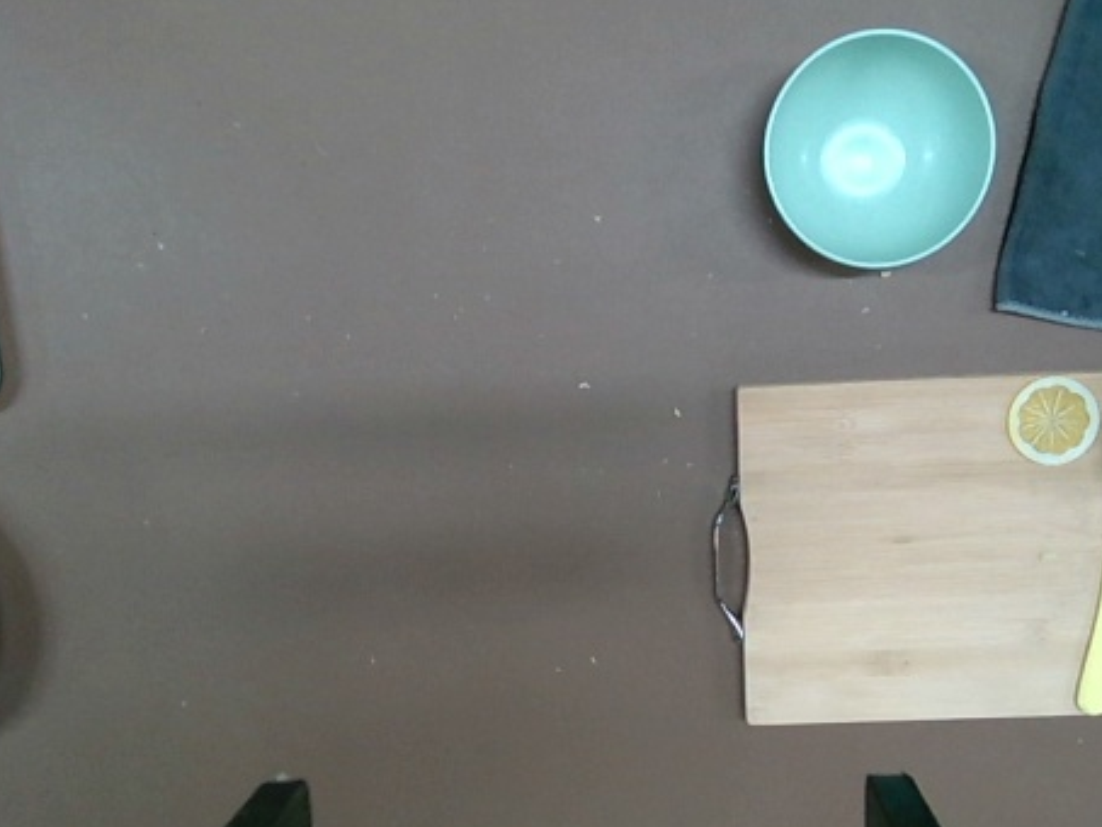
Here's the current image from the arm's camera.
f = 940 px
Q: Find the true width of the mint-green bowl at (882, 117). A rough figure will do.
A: 132 mm.
